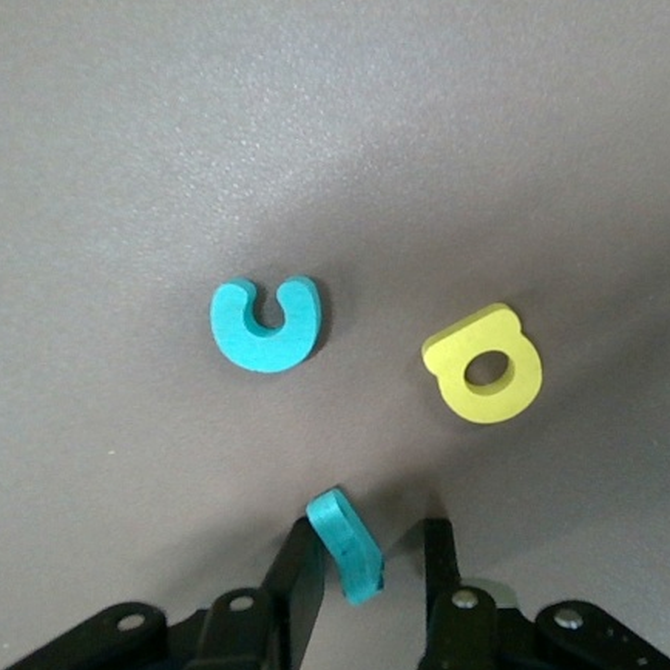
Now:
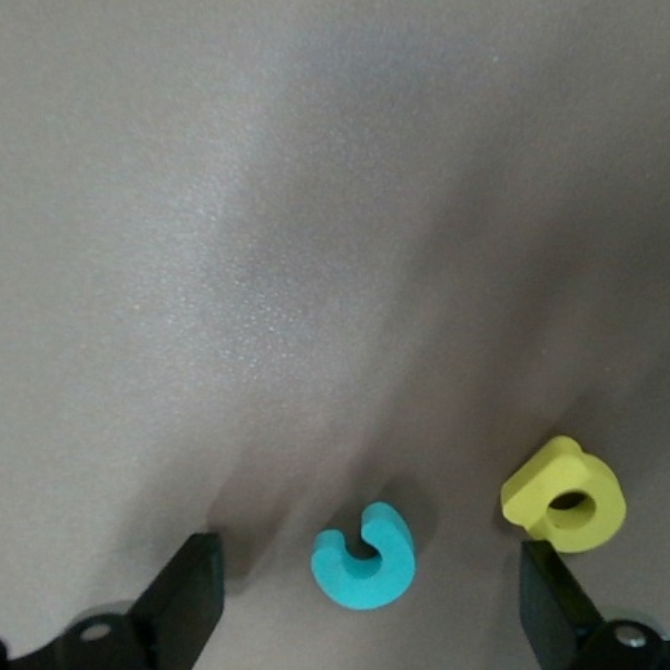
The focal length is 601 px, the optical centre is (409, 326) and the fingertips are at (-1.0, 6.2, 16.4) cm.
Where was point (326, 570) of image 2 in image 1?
[224, 308]
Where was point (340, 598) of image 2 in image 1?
[223, 343]
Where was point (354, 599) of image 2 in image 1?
[235, 351]
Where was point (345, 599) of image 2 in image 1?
[227, 347]
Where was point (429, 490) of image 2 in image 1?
[360, 285]
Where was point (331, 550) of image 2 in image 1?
[240, 290]
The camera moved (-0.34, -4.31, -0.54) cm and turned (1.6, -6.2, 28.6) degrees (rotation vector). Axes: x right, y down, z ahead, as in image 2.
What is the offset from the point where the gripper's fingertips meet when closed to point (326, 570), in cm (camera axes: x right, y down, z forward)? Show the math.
In image 1: (224, 308)
Lens distortion: small
Without the rotation = (224, 308) rotated by (-1.6, 6.2, -28.6) degrees = (308, 397)
Parallax in y = 397 - 570 = -173 px
Pixels from centre = 397 - 326 = 71 px
Depth = (focal length * move down - pixels from centre * move ahead) / parallax = (601 * (-4.31) - 71 * (-0.54)) / (-173) = (-2590.31 - (-38.34)) / (-173) = -2551.97 / (-173) = 14.8 cm
Right of the camera = (x - centre x) * depth / focal length = (326 - 409) * 14.8 / 601 = -2.0 cm
Down from the camera = (y - centre y) * depth / focal length = (570 - 326) * 14.8 / 601 = 6.0 cm
From the fingertips = (right, down, depth) - fingertips = (-2.0, 6.0, 14.8) - (-1.0, 6.2, 16.4) = (-1.0, -0.2, -1.6) cm
If I closed now, would that point be between the fingertips? yes
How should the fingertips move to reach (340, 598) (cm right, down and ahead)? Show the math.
In image 1: (223, 343)
Lens distortion: small
Without the rotation = (223, 343) rotated by (-1.6, 6.2, -28.6) degrees = (323, 428)
Parallax in y = 428 - 598 = -170 px
Pixels from centre = 428 - 326 = 102 px
Depth = (focal length * move down - pixels from centre * move ahead) / parallax = (601 * (-4.31) - 102 * (-0.54)) / (-170) = (-2590.31 - (-55.08)) / (-170) = -2535.23 / (-170) = 14.9 cm
Right of the camera = (x - centre x) * depth / focal length = (340 - 409) * 14.9 / 601 = -1.7 cm
Down from the camera = (y - centre y) * depth / focal length = (598 - 326) * 14.9 / 601 = 6.7 cm
From the fingertips = (right, down, depth) - fingertips = (-1.7, 6.7, 14.9) - (-1.0, 6.2, 16.4) = (-0.7, 0.5, -1.5) cm
If I closed now, would that point be between the fingertips? yes
